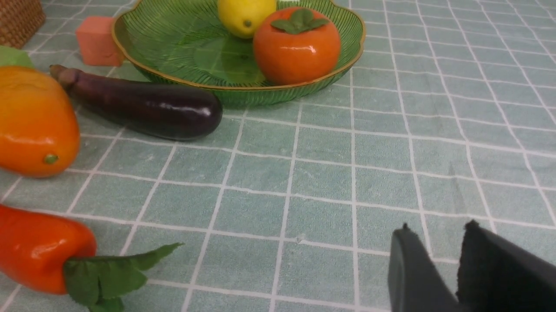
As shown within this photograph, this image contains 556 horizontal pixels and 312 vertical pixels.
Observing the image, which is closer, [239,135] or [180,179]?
[180,179]

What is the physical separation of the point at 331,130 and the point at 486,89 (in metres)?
0.18

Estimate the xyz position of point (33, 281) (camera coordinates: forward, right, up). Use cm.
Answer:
(20.0, -12.8, -6.0)

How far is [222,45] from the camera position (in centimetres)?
44.3

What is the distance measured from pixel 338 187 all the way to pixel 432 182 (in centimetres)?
7.3

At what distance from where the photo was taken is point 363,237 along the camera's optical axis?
0.26m

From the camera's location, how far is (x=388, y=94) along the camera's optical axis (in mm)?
388

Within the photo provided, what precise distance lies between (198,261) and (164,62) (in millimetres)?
244

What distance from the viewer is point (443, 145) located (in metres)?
0.33

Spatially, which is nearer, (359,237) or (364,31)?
(359,237)

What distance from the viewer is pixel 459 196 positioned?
0.29 m

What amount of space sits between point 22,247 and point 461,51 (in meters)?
0.46

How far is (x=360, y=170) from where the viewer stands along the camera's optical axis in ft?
1.00

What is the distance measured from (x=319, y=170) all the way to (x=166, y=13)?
280 millimetres

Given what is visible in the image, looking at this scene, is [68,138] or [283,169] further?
[283,169]

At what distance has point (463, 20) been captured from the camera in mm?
532

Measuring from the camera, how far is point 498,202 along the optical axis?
0.950ft

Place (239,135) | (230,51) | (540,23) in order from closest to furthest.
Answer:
(239,135) < (230,51) < (540,23)

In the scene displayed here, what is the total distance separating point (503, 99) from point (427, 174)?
0.15 m

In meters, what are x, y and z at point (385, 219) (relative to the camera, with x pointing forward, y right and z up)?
(0.273, 0.069, -0.039)

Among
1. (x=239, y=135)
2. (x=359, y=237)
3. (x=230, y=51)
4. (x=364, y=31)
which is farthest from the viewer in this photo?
(x=230, y=51)

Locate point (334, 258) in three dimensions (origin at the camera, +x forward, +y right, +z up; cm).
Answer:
(24.6, 3.0, -6.0)

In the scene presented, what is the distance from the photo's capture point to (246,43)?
1.473 feet
